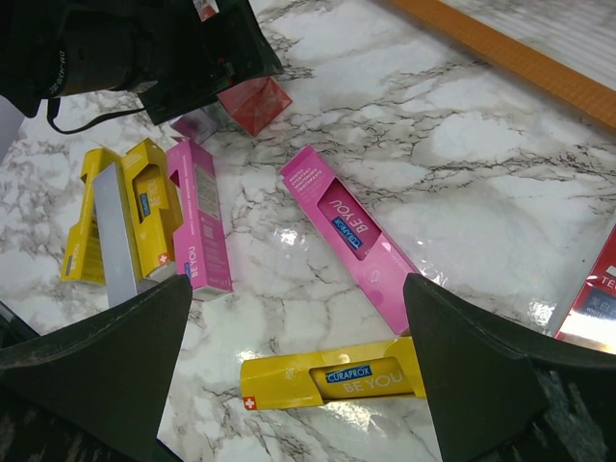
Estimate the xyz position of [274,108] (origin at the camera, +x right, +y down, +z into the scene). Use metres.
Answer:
(-0.036, -0.125, 0.378)

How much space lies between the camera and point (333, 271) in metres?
0.312

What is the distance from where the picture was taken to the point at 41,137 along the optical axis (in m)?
0.597

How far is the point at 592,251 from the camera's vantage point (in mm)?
237

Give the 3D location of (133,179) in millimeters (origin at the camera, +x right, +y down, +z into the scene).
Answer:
(-193, -58, 408)

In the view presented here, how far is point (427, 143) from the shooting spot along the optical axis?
307 millimetres

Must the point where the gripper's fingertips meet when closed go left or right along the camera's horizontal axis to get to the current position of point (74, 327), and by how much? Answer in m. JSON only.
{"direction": "left", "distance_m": 0.052}

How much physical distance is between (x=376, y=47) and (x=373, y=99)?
58 mm

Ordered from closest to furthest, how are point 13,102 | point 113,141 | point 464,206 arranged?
point 13,102, point 464,206, point 113,141

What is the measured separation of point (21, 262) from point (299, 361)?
0.476 meters

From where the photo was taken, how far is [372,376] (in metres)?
0.248

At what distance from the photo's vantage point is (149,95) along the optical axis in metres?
0.306

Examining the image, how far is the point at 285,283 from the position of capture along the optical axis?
328 mm

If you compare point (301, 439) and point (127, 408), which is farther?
point (301, 439)

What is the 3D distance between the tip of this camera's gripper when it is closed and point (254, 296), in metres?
0.198

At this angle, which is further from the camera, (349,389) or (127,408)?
(349,389)

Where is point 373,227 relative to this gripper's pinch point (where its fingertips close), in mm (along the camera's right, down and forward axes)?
(53, -24, 134)

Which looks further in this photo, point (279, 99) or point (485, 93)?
point (279, 99)

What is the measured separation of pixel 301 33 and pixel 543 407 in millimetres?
427

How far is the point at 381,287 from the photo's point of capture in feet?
0.842

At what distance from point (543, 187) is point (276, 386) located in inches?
9.15

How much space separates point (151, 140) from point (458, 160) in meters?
0.364

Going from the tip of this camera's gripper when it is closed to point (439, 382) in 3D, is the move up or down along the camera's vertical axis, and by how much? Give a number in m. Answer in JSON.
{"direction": "down", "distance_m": 0.024}

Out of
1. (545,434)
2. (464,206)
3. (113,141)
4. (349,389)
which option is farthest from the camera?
(113,141)

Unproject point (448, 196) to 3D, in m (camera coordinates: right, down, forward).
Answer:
(0.105, -0.028, 0.288)

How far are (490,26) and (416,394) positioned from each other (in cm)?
29.5

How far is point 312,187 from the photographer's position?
0.998 ft
